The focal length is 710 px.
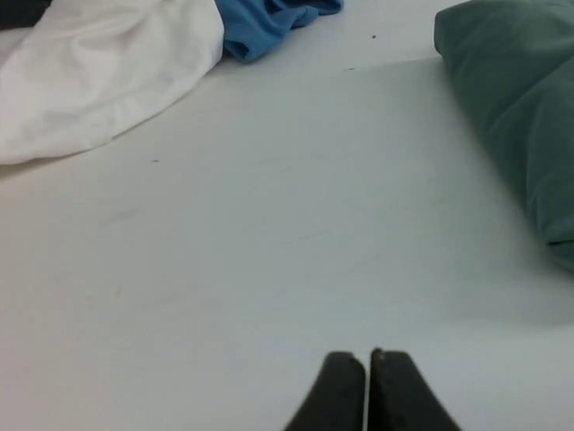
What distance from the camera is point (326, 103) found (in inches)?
16.87

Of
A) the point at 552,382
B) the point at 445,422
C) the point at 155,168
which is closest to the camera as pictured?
the point at 445,422

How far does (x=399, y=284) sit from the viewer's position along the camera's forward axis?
30.4 centimetres

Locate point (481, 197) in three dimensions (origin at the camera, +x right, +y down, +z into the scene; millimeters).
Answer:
(95, -9, 340)

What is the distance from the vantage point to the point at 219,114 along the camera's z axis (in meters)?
0.43

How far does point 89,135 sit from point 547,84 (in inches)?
10.03

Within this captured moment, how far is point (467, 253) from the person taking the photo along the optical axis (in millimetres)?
313

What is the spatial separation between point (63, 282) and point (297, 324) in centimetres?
11.7

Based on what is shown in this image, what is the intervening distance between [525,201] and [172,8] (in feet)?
0.86

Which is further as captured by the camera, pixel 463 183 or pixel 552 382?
pixel 463 183

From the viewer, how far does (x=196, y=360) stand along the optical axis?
0.29 metres

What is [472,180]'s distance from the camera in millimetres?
351

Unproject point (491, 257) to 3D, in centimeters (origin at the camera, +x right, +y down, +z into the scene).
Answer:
(9.1, 1.9, 30.9)

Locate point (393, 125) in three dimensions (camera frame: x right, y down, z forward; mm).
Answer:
(61, -51, 399)

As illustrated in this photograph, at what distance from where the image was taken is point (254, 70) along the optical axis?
471mm

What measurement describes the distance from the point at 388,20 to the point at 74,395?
335mm

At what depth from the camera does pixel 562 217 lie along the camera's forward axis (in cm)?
26.8

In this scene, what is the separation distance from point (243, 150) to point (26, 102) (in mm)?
122

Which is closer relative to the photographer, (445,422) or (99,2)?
(445,422)

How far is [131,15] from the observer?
44.4cm

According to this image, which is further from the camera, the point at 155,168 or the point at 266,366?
the point at 155,168

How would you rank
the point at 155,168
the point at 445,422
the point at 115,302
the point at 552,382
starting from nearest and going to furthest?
the point at 445,422
the point at 552,382
the point at 115,302
the point at 155,168
